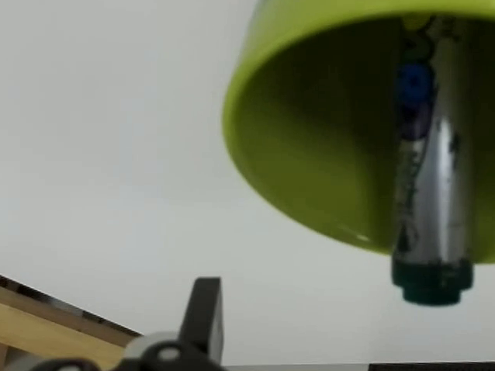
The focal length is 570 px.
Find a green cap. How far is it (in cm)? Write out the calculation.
Position in the image: (432, 282)
Endpoints: (393, 281), (472, 283)
Apparent span = sqrt((472 - 393)^2 + (283 - 281)^2) = 79 px
True span ≈ 1.8 cm
Depth = focal length * true span / apparent span = 570 * 1.8 / 79 = 13.0 cm
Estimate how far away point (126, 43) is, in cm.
25.1
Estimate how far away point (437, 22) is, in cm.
12.9
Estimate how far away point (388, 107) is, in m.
0.171
